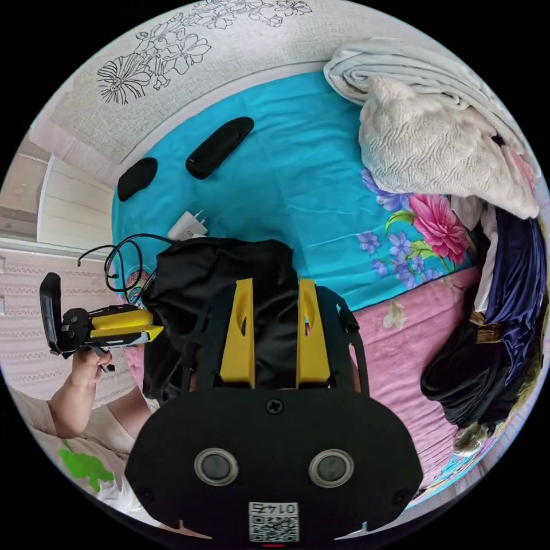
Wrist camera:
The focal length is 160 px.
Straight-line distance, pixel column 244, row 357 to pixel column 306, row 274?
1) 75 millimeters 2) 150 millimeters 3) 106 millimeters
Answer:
2
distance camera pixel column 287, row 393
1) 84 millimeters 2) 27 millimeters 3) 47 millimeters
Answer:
3
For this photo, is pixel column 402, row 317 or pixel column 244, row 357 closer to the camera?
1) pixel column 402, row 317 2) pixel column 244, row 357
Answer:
2
